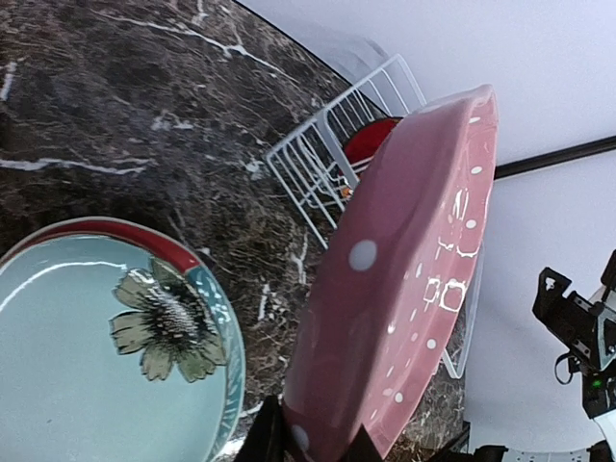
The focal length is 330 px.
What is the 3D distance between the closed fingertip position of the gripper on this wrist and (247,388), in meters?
0.23

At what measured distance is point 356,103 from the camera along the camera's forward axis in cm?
54.4

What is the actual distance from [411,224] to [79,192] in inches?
9.90

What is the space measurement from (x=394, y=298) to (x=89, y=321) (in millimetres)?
205

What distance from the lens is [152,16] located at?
0.922 feet

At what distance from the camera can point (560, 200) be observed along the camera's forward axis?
0.71 meters

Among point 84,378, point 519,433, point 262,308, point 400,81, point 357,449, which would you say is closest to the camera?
point 357,449

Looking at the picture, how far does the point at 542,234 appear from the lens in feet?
2.42

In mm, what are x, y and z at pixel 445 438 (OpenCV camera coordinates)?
(340, 480, 616)

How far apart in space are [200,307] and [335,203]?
0.853ft

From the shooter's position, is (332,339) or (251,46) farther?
(251,46)

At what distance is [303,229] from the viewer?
39.3cm

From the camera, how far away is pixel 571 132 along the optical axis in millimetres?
618

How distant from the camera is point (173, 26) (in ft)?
0.98

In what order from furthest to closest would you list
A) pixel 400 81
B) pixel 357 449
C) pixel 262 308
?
pixel 400 81
pixel 262 308
pixel 357 449

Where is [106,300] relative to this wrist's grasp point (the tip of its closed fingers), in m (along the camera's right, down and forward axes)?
(-0.133, -0.008, 0.101)

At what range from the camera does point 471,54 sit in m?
0.47

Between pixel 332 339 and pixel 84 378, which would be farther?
pixel 84 378

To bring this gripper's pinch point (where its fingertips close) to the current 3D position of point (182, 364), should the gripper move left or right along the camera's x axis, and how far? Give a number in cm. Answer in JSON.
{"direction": "left", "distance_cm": 9.1}

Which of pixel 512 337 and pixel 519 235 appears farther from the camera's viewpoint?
pixel 519 235

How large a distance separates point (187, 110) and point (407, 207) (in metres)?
0.30

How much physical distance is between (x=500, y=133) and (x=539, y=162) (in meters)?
0.20

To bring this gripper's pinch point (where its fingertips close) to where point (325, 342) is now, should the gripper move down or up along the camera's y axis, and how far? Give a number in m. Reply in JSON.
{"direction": "up", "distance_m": 0.032}

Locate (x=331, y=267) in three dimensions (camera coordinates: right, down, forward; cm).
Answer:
(0.7, 0.7, 6.8)

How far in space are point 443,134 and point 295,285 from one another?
0.31 m

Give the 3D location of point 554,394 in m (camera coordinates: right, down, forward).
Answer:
(0.661, 0.418, 0.604)

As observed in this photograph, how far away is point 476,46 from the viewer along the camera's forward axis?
17.72 inches
